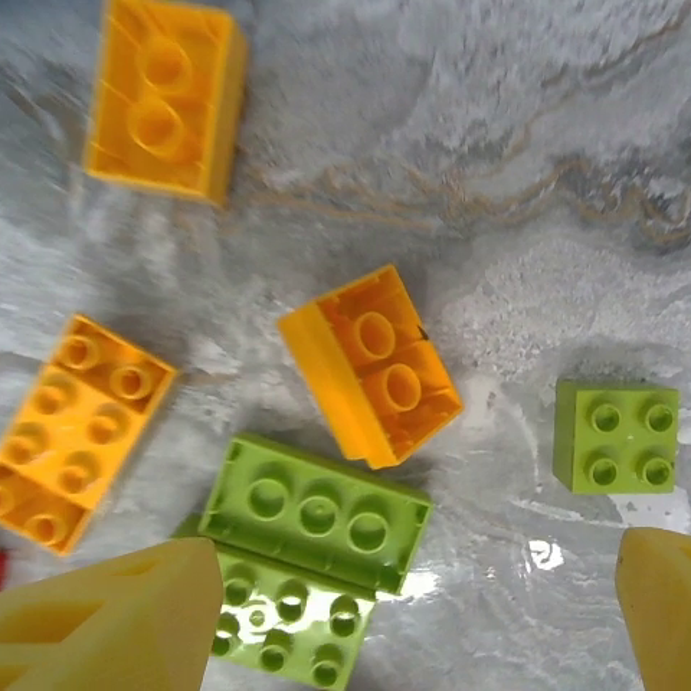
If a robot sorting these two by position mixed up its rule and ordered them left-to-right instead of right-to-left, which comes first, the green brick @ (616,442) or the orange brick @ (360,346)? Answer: The orange brick.
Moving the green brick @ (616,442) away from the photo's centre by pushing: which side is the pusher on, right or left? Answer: Left.
